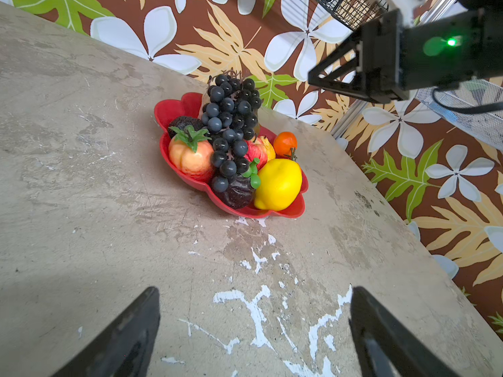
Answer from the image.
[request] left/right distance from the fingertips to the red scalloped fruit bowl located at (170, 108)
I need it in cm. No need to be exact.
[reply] Left 12 cm.
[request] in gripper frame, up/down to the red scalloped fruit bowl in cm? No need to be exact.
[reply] Up 2 cm.
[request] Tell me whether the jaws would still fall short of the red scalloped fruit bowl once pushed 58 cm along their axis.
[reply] Nope.
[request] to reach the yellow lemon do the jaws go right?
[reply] Yep.
